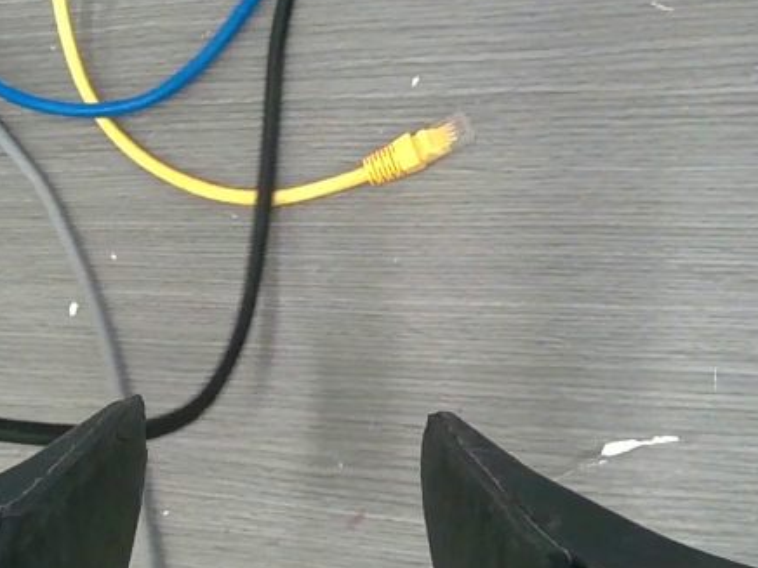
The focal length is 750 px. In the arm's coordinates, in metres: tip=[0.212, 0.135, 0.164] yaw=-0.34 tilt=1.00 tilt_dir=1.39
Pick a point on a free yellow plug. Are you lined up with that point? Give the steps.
Free yellow plug: pixel (411, 150)
Going straight down, the gripper lands at: (378, 422)
Gap right in the image ≈ 0.015 m
Gap up in the image ≈ 0.104 m
Image right, in the arm's axes = (cos(yaw), sin(yaw)) = (cos(-0.34), sin(-0.34)) = (0.943, -0.333)
Image up, in the arm's axes = (-sin(yaw), cos(yaw)) = (0.333, 0.943)
Move = gap right × image right + gap up × image up = 0.015 × (0.943, -0.333) + 0.104 × (0.333, 0.943) = (0.049, 0.093) m
New position = tip + move = (0.212, 0.135) + (0.049, 0.093) = (0.261, 0.228) m
Distance to move = √(0.049² + 0.093²) = 0.105 m
Lined up (within 0.02 m)? 0.105 ≥ 0.02, so no
